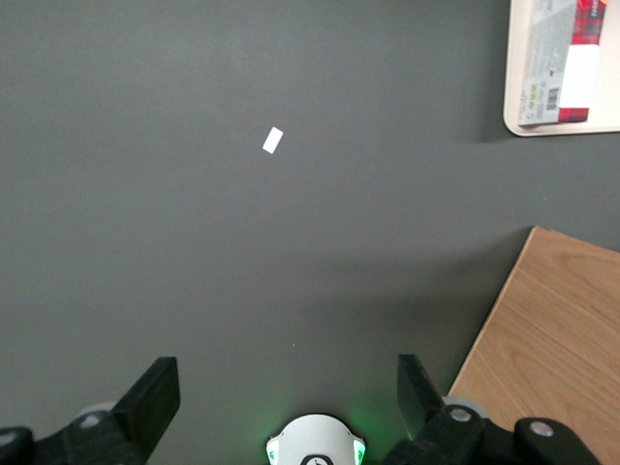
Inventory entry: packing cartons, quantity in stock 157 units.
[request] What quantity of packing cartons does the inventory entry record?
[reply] The inventory entry records 157 units of packing cartons.
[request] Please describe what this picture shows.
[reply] The picture shows a view past two black gripper fingers and a white device with green lights towards a grey surface with a small white rectangle, a wood-grain panel and a pale tray containing a partly visible box.
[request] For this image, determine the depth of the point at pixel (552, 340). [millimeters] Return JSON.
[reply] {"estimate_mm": 495}
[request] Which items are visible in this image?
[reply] A pale tray holding a box with a red plaid pattern, a small white rectangle, a wooden panel, a white device with green lights and two black gripper fingers are visible.
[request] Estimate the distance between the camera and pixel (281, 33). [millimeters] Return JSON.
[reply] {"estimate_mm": 547}
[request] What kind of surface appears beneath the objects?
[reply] The objects are on a plain, dark grey surface.
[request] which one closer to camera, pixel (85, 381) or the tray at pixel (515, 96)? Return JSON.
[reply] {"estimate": "tray at pixel (515, 96)"}
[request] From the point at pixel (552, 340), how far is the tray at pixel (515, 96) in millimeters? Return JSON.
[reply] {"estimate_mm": 357}
